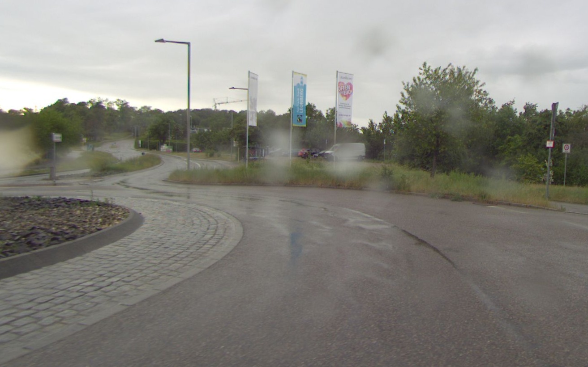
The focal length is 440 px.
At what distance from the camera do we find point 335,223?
8.94 m

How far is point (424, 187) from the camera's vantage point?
1572cm

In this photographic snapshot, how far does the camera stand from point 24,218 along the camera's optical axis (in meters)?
8.14

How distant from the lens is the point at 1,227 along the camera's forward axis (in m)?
7.41

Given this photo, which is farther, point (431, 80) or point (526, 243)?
point (431, 80)

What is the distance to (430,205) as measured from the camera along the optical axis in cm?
1174

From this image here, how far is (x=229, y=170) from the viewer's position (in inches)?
944

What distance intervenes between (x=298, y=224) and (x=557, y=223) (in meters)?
5.45

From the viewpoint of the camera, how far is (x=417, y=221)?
9.08 metres

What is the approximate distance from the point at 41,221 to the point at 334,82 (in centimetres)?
2758

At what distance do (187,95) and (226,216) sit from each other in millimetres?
19892

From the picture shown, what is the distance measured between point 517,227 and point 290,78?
89.7 feet

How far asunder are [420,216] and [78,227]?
677cm

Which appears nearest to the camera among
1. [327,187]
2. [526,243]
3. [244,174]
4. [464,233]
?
[526,243]

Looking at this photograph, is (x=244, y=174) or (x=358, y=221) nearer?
(x=358, y=221)

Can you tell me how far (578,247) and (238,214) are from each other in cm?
680

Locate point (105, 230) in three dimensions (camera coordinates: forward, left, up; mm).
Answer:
(7843, 3098, -751)

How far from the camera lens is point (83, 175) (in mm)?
28947

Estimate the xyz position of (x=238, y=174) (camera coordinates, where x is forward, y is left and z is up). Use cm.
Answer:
(2373, 284, 49)

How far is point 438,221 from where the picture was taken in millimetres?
9304

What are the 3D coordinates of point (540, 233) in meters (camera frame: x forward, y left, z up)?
(7.84, -4.63, -0.91)

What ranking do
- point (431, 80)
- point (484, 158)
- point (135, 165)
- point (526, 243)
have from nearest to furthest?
point (526, 243)
point (431, 80)
point (135, 165)
point (484, 158)

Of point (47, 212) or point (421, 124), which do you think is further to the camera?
point (421, 124)
